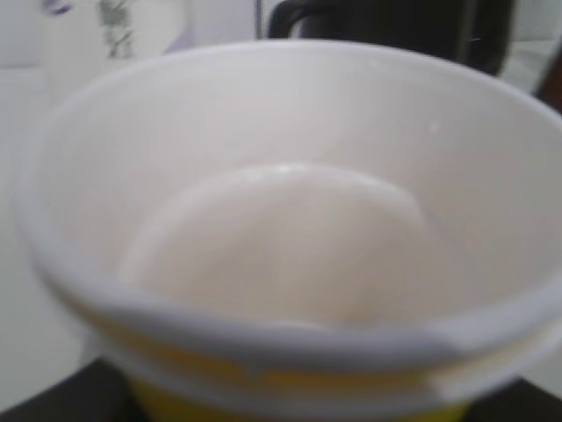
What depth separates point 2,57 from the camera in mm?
323

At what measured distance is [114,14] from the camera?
0.146m

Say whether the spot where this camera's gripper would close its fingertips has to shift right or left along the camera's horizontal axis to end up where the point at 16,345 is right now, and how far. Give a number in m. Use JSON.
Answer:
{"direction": "left", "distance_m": 0.080}

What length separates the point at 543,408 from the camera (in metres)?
0.064

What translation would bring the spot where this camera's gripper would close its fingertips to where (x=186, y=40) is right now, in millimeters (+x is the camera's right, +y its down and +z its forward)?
(-38, -90, 42)

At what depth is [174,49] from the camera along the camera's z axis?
159 mm

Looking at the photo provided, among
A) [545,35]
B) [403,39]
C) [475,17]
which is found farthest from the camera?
[545,35]

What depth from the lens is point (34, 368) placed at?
122 mm

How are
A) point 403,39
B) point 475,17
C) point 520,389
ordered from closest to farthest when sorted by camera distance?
point 520,389
point 403,39
point 475,17

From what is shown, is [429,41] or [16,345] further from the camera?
[429,41]

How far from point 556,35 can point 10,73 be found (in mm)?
482

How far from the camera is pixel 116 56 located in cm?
15.3

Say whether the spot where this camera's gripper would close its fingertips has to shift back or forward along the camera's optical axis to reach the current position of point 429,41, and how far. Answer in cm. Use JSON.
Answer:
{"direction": "forward", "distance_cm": 7.2}

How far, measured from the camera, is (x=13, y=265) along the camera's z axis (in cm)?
15.4

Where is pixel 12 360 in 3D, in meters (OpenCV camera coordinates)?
(-0.076, 0.046, 0.124)

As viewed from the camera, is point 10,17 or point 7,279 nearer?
point 7,279

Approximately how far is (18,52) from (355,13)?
265 millimetres

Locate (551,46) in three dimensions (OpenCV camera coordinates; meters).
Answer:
(0.255, -0.142, 0.410)

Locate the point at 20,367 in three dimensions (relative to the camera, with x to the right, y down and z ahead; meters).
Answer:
(-0.073, 0.048, 0.122)

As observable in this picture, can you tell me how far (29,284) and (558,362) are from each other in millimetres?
166

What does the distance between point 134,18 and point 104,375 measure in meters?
0.120

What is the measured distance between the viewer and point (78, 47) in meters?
0.149

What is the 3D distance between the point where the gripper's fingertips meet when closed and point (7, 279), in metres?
0.100

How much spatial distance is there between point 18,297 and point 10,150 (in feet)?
0.361

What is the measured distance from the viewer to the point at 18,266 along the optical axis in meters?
0.154

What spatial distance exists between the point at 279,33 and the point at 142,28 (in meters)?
0.057

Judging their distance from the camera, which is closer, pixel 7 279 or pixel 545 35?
pixel 7 279
